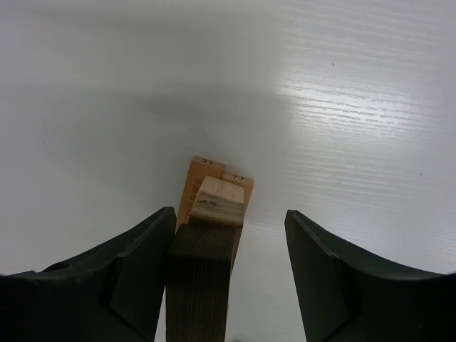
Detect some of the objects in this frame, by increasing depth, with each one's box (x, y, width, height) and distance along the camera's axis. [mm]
wooden block: [166, 224, 68, 118]; 124 mm
wooden block: [177, 156, 48, 73]; 210 mm
wooden block: [222, 172, 32, 42]; 210 mm

